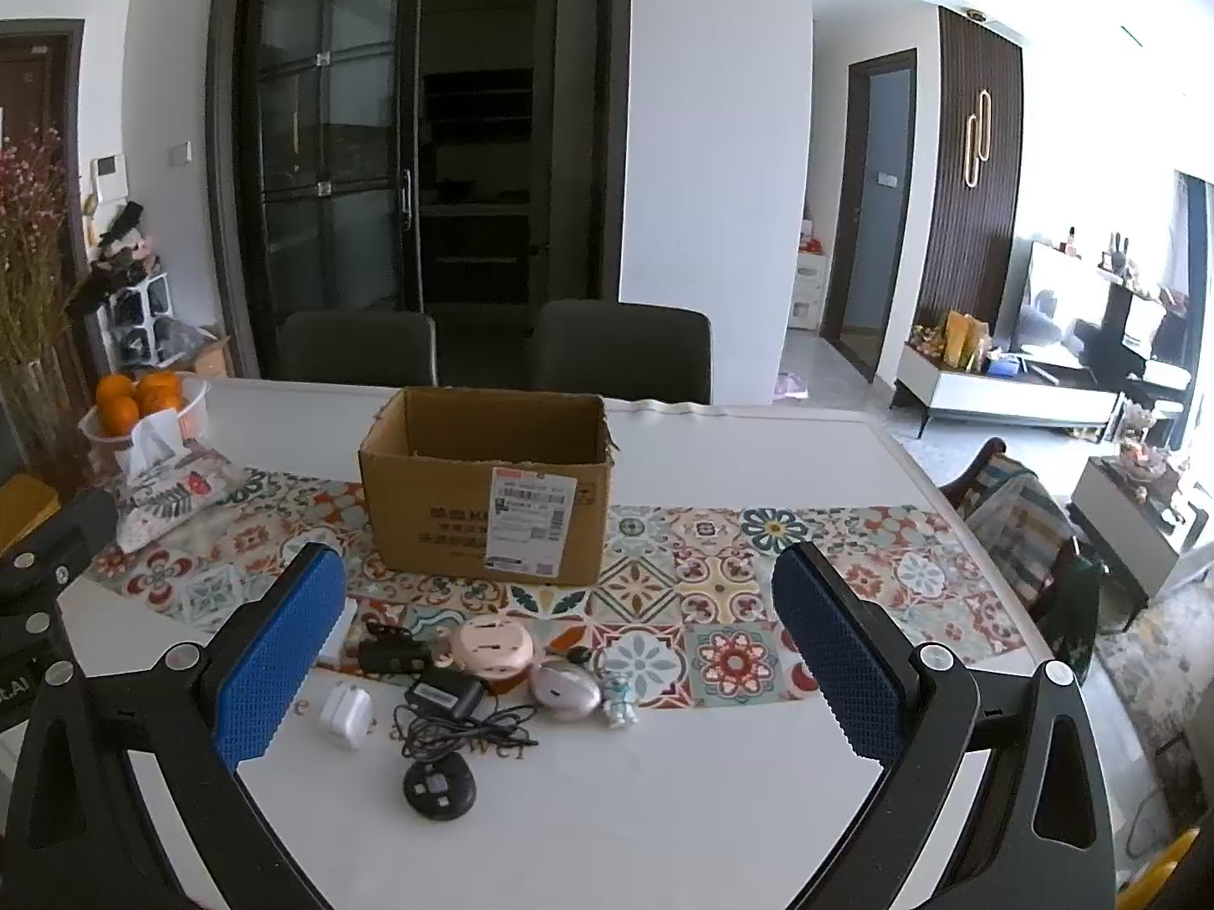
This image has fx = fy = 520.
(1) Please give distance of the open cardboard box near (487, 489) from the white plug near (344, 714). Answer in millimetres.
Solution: ~236 mm
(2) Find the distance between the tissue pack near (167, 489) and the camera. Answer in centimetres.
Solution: ~52.7 cm
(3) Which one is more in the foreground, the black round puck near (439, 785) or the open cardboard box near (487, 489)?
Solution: the black round puck
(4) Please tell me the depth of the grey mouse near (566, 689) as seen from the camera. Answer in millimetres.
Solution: ~373 mm
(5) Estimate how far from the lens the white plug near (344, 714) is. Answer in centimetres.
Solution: ~31.9 cm
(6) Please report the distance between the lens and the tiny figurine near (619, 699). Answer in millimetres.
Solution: ~373 mm
